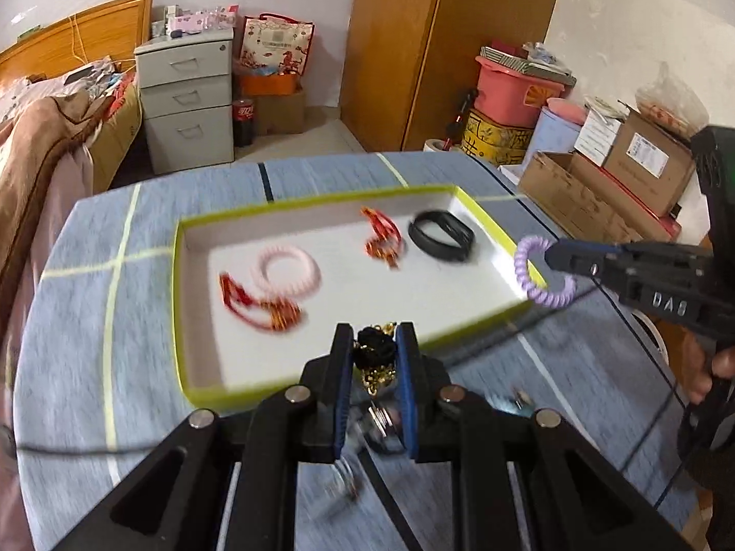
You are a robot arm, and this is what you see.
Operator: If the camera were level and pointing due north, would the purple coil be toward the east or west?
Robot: East
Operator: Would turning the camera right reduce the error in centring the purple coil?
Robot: Yes
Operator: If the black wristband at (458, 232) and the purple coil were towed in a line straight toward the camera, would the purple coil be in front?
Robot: Yes
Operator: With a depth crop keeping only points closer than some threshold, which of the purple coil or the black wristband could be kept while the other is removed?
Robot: The purple coil
